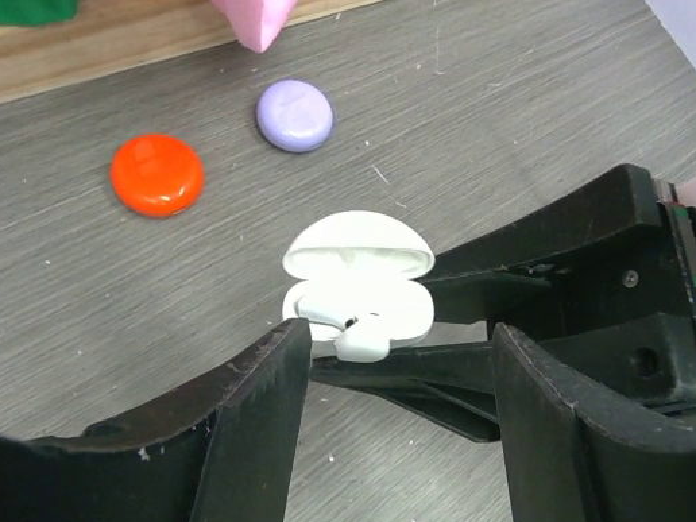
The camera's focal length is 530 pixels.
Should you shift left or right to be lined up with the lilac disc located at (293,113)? Left
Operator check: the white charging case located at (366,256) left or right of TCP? Left
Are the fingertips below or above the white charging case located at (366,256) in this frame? Below
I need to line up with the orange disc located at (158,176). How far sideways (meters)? 0.138 meters to the left
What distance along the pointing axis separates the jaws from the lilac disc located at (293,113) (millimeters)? Approx. 210 millimeters
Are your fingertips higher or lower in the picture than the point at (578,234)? Lower
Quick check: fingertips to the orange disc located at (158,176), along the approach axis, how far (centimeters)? Approx. 14.7 centimeters
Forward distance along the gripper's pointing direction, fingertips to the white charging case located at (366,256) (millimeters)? Approx. 27 millimeters
